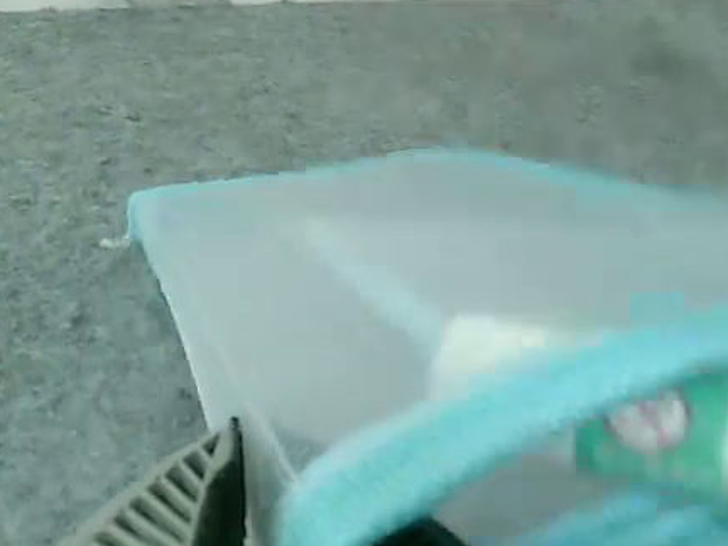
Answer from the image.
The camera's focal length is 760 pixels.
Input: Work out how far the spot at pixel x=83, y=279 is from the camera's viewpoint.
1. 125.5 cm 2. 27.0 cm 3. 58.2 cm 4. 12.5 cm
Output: 2
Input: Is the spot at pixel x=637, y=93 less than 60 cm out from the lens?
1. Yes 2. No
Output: 1
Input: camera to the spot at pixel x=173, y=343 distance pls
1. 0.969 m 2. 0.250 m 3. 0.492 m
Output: 2
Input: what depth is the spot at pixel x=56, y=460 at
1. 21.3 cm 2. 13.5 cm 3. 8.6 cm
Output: 1
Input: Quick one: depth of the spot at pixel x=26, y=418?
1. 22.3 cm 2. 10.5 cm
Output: 1
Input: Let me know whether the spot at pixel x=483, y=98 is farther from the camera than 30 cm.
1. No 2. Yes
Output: 2
